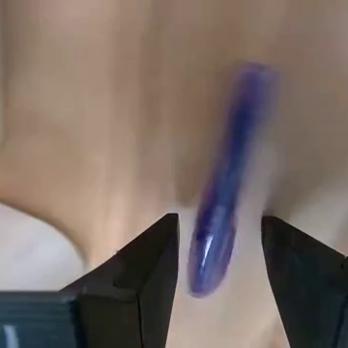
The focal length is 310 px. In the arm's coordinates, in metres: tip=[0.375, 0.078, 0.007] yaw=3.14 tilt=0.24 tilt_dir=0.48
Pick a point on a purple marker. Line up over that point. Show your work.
Purple marker: pixel (221, 184)
Where the gripper would land: (228, 229)
Error right in the image ~ -0.003 m
Error up in the image ~ 0.018 m
Image right, in the arm's axes = (cos(yaw), sin(yaw)) = (cos(3.14), sin(3.14)) = (-1.000, 0.002)
Image up, in the arm's axes = (-sin(yaw), cos(yaw)) = (-0.002, -1.000)
Move = error right * image right + error up * image up = -0.003 * (-1.000, 0.002) + 0.018 * (-0.002, -1.000) = (0.003, -0.018) m
New position = tip + move = (0.375, 0.078) + (0.003, -0.018) = (0.378, 0.060) m
Distance to move = sqrt(0.003**2 + (-0.018)**2) = 0.018 m
Lined up already (within 0.02 m)? 0.018 < 0.02, so yes
